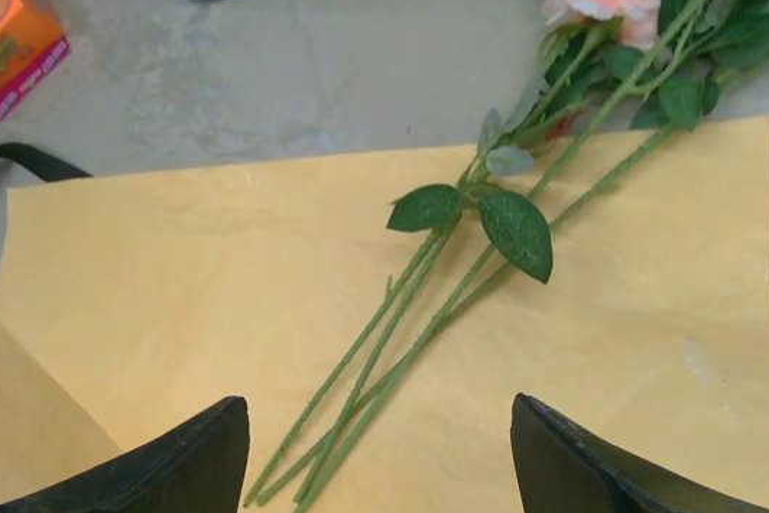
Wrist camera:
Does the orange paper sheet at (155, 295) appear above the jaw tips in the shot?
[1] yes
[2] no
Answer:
1
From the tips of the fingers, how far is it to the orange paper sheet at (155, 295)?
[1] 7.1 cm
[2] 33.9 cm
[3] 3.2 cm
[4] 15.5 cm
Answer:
2
